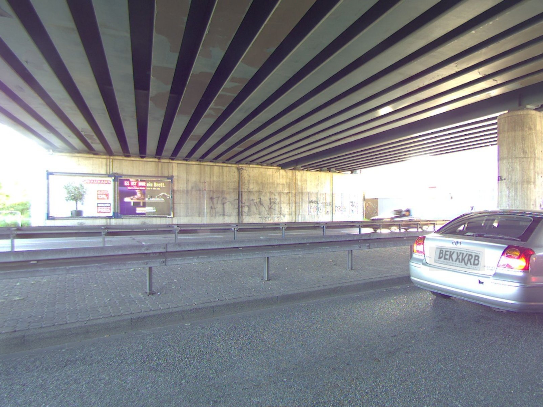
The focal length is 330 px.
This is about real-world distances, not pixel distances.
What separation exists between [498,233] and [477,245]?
0.33 metres

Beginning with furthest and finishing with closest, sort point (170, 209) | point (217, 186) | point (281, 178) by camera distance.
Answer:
point (281, 178)
point (217, 186)
point (170, 209)

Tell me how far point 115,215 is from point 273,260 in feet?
62.1

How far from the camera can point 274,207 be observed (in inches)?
1154

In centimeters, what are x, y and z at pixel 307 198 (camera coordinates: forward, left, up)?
(3106, -334, 48)

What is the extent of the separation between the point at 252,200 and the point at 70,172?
13.1 metres

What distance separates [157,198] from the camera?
80.2 feet

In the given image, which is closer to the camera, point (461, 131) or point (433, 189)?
point (461, 131)

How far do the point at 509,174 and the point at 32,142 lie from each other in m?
25.1

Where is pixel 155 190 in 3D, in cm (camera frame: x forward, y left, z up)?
(2439, 842, 91)

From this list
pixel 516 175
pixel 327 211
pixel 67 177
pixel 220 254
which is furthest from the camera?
pixel 327 211

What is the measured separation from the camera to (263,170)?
94.4 feet

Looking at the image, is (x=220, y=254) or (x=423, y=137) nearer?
(x=220, y=254)

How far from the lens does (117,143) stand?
2381 centimetres

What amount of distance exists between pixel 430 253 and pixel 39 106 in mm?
14671

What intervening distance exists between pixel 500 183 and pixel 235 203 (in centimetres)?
1904

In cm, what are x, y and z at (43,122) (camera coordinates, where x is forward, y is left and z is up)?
(1736, 1164, 399)

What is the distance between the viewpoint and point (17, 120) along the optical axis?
16.6m

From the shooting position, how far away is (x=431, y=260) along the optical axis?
15.5ft

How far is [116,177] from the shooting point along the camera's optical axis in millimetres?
23142

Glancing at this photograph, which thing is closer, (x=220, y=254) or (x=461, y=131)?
(x=220, y=254)

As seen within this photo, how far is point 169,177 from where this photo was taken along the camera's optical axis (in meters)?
24.9

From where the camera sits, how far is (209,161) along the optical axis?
1049 inches
